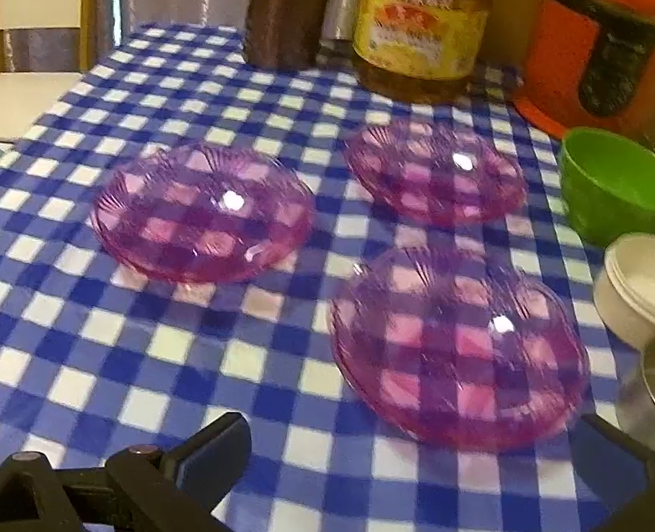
- How far does point 214,268 lie from the point of view of this shot in millimetres? Number only.
= 426
- How far does point 200,330 lie from the point of view of this shot in millimetres? Number only.
= 380
- How far does point 37,14 lie from the point of view of this shot in millimetres? Number only.
= 1318
